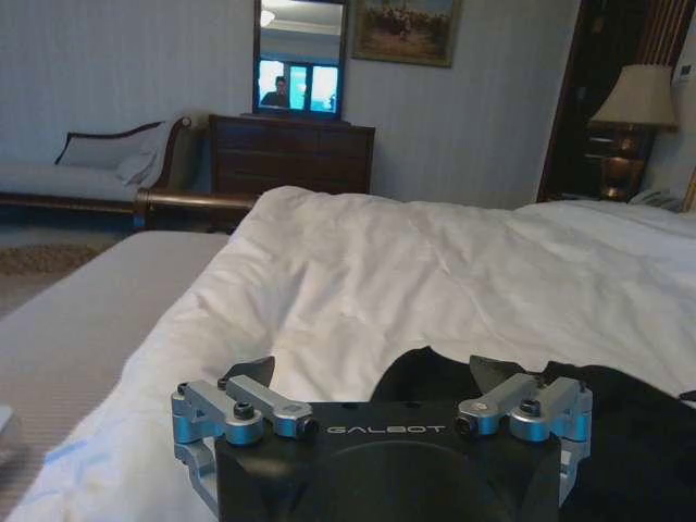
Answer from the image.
- distance from camera to the shirt near (x=636, y=430): 0.44 m.
- distance from the shirt near (x=636, y=430) to pixel (x=116, y=135): 3.80 m.
- depth at pixel (x=636, y=344): 0.66 m.
- farther item, pixel (x=622, y=97) vs pixel (x=125, y=159): Pixel (x=125, y=159).
- farther from lens, pixel (x=285, y=333) or pixel (x=199, y=340): Pixel (x=285, y=333).
- range to pixel (x=49, y=224): 3.08 m.
- sensor-to-pixel (x=116, y=135) distance: 3.36 m.
